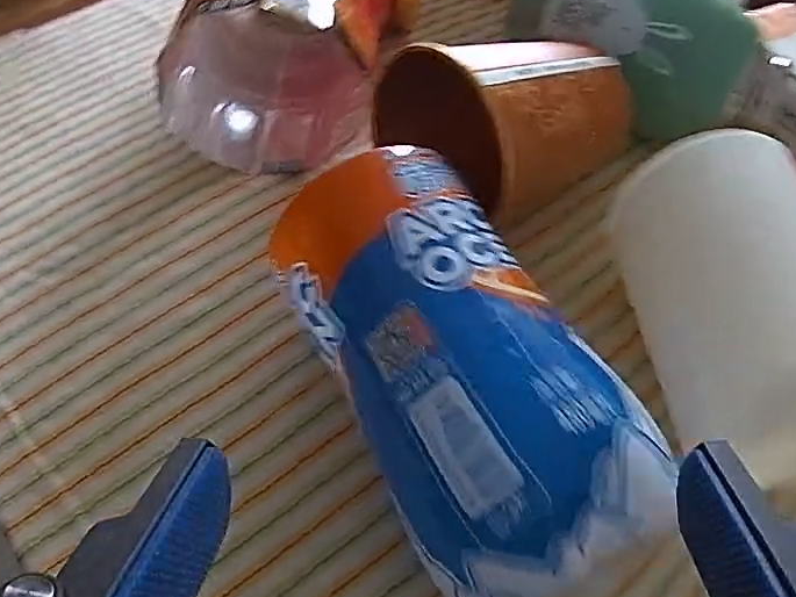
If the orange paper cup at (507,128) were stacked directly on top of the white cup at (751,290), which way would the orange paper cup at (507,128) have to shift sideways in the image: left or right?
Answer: right
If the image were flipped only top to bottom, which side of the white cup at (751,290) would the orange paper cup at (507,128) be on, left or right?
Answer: left
